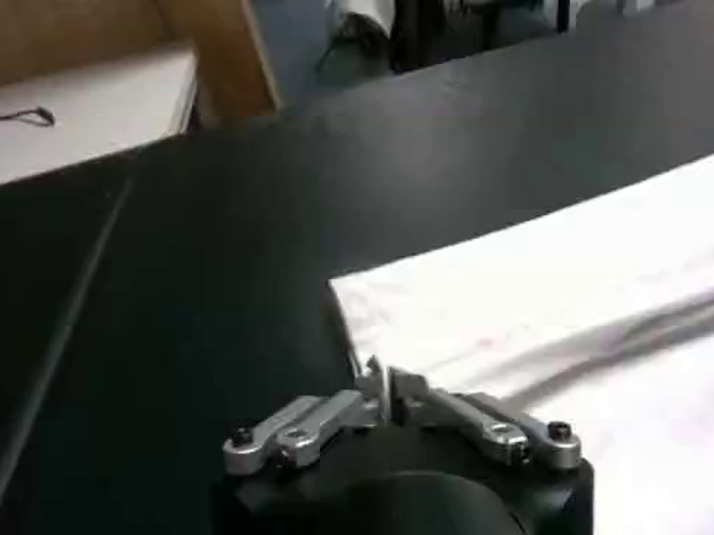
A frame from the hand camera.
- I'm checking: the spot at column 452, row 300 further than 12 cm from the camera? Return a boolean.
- true
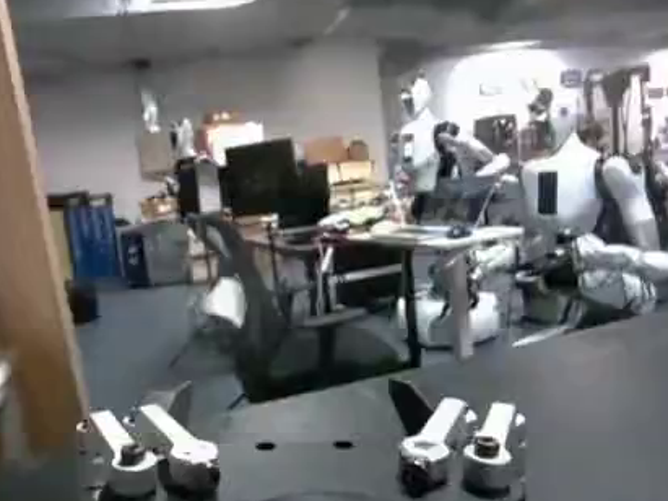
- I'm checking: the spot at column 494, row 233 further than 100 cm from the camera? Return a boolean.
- true
